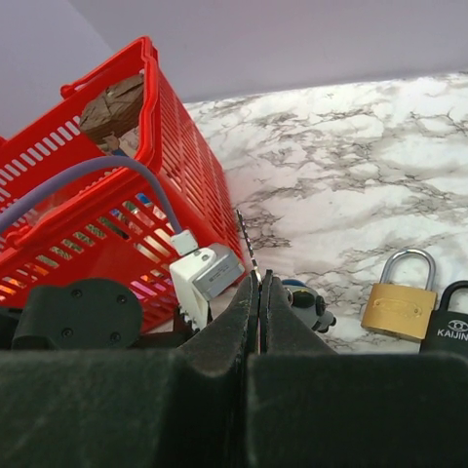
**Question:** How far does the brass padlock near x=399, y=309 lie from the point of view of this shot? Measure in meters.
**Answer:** approx. 0.384 m

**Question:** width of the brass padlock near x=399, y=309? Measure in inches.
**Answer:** approx. 2.4 in

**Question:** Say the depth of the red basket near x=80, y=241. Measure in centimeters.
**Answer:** approx. 38.0 cm

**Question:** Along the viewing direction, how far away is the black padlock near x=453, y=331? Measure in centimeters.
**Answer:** approx. 33.9 cm

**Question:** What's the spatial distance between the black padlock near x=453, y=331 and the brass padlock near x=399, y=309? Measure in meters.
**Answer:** approx. 0.058 m

